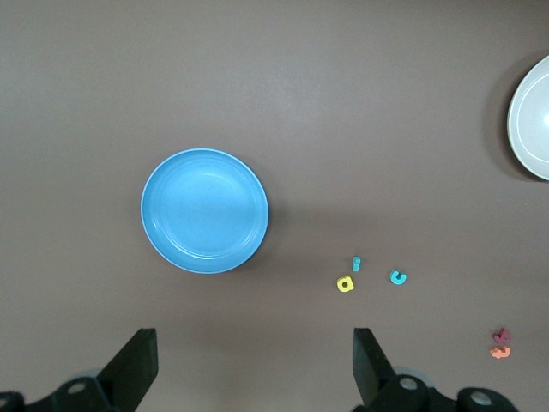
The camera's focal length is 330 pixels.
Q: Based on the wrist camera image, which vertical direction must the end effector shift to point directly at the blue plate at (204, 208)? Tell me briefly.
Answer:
Needs to go up.
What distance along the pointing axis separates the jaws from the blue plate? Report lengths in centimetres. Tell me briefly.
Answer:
37.5 cm.
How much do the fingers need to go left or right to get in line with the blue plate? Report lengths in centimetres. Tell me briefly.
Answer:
10.7 cm left, more or less.
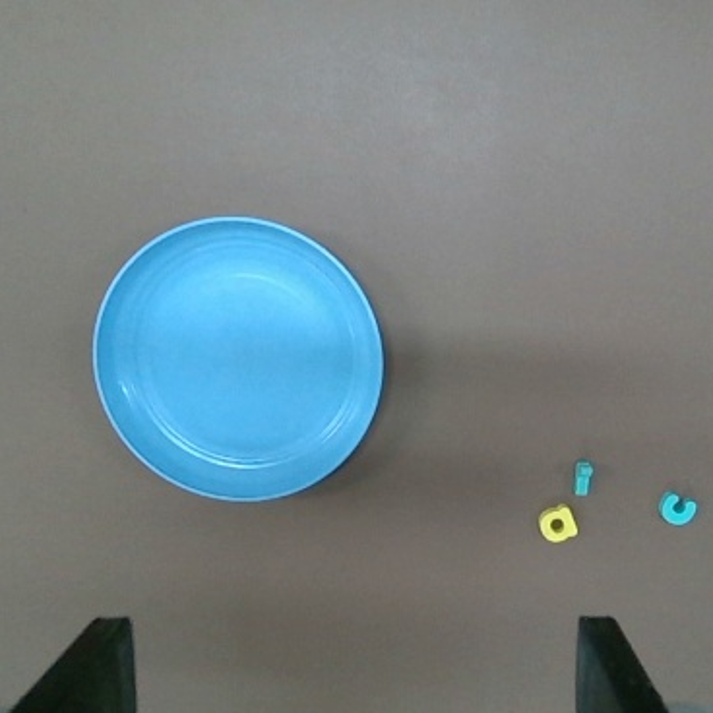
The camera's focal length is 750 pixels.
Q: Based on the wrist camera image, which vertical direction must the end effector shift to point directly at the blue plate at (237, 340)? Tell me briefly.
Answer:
Needs to go up.
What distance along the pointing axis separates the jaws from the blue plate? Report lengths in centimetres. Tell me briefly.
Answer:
37.0 cm.
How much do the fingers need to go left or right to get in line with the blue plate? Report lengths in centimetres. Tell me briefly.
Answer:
10.9 cm left, more or less.
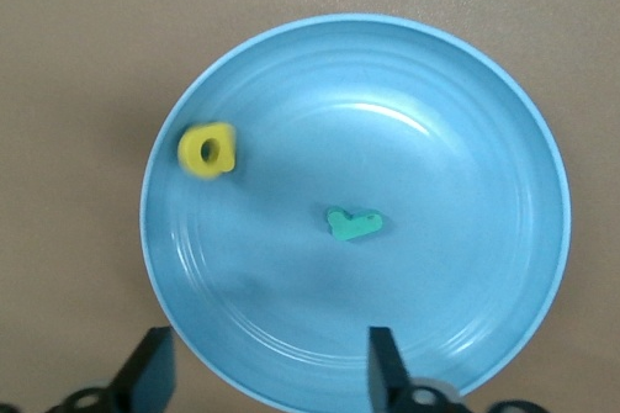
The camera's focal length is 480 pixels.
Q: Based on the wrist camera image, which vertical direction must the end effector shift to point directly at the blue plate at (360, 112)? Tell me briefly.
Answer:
Needs to go up.
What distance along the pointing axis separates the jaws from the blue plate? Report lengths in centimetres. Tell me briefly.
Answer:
7.3 cm.
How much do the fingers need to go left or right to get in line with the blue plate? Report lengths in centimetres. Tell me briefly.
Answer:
3.9 cm right, more or less.
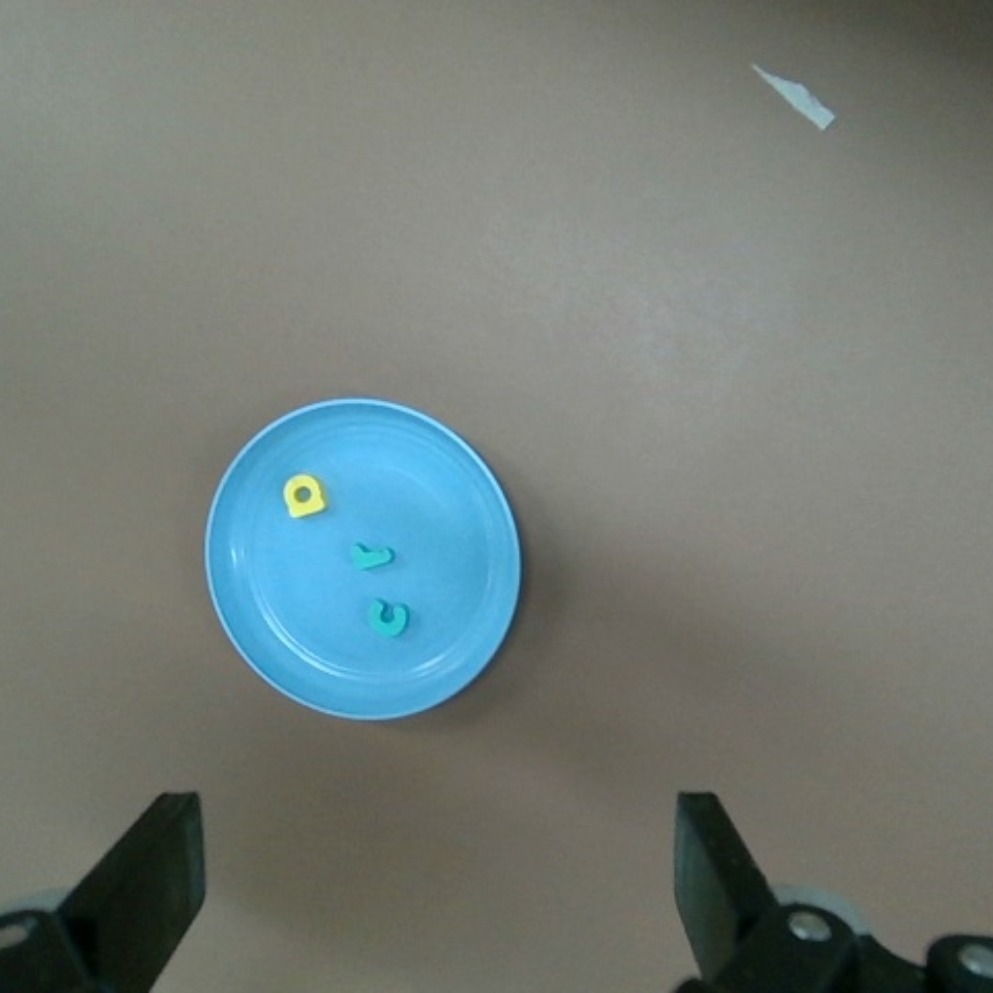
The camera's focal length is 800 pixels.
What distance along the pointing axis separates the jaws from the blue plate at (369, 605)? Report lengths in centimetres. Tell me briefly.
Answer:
34.7 cm.
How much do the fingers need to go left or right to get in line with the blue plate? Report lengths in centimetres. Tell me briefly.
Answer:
6.9 cm left, more or less.
